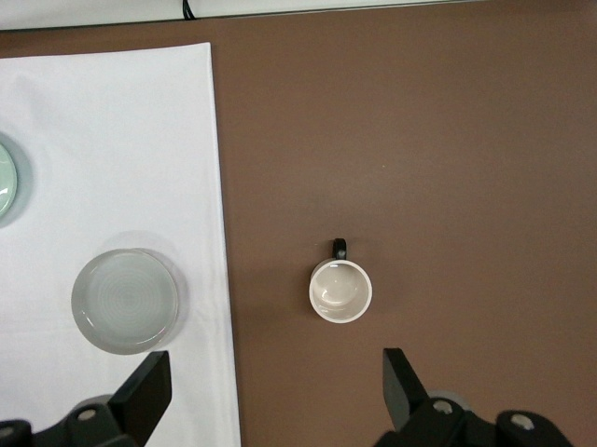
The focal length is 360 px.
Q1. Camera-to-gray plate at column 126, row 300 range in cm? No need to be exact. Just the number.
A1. 62

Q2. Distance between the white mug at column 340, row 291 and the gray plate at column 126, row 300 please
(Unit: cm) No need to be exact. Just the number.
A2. 37

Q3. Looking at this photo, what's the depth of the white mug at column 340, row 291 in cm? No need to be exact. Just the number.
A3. 62

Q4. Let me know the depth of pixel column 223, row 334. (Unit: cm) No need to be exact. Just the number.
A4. 63

